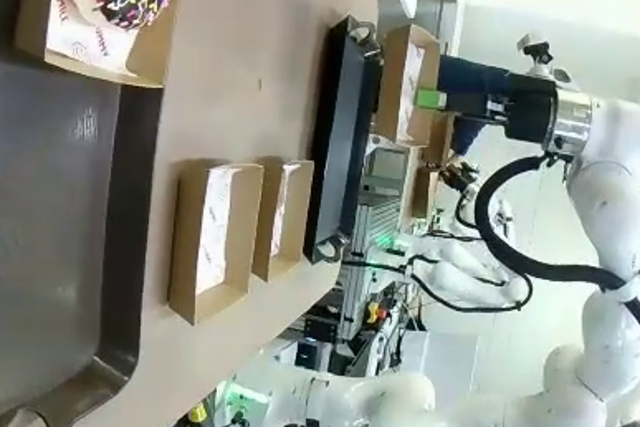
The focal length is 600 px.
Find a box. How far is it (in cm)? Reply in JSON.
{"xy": [202, 206], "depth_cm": 50.7}
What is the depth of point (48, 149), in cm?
33.1
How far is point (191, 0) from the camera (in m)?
0.465
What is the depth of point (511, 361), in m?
4.385
